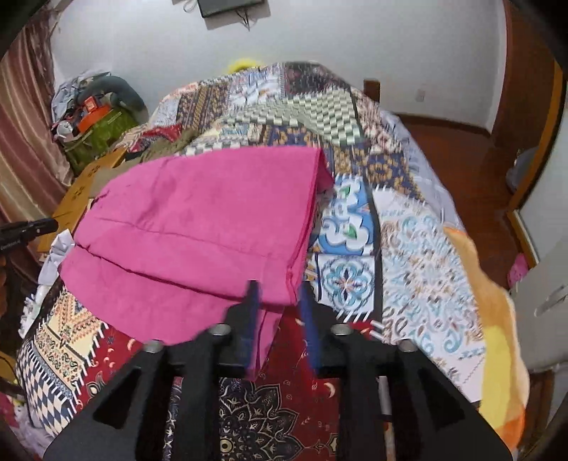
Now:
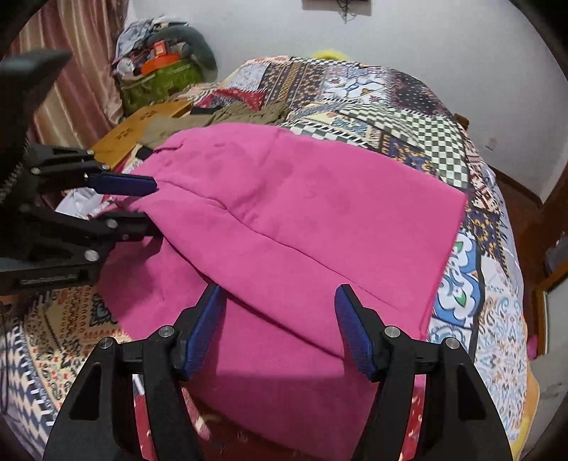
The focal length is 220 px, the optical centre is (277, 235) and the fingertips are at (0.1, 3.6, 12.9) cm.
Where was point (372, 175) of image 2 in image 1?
[237, 165]
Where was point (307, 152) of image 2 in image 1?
[187, 167]
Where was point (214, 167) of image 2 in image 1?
[125, 200]
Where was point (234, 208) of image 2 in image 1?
[138, 223]
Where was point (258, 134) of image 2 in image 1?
[153, 167]
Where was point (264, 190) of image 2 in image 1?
[157, 204]
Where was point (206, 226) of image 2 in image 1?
[122, 240]
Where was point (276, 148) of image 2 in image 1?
[163, 173]
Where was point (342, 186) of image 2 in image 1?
[213, 181]
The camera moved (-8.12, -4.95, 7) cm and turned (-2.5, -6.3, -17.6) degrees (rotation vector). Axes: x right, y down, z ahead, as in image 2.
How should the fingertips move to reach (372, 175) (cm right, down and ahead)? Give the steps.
Match in image 1: (237, 165)
Lens distortion: too large to triangulate
Depth ≈ 17.0 cm
Right of the camera ≈ 8.1 cm
Down from the camera ≈ -5.1 cm
Offset = (right, down, depth) - fingertips = (8.1, -5.1, 17.0) - (0.1, 3.6, 12.9) = (8.0, -8.7, 4.1) cm
Would the fingertips close on that exact spot? no
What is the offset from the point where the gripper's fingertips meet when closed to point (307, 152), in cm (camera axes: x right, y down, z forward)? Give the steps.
Match in image 1: (187, 167)
Lens distortion: too large to triangulate
Depth ≈ 18.0 cm
Right of the camera ≈ 2.6 cm
Down from the camera ≈ -7.2 cm
Offset = (right, down, depth) - fingertips = (2.6, -7.2, 18.0) - (0.1, 3.6, 12.9) = (2.5, -10.8, 5.1) cm
Would the fingertips close on that exact spot? no
